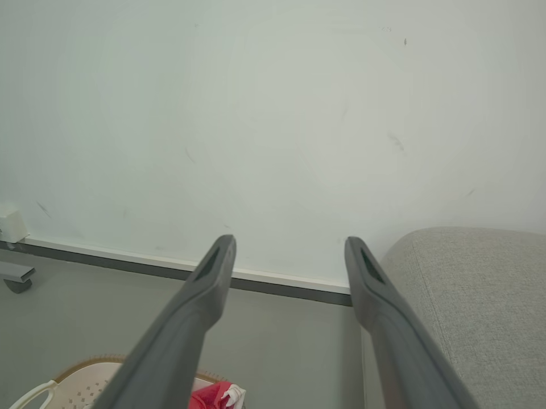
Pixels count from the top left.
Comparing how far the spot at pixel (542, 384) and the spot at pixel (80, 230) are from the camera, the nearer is the spot at pixel (542, 384).
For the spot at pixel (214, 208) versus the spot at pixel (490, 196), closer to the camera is the spot at pixel (490, 196).
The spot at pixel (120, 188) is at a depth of 71.3 cm.
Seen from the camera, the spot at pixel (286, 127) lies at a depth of 55.1 cm.
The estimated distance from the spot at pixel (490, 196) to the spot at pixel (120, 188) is 82.5 cm.
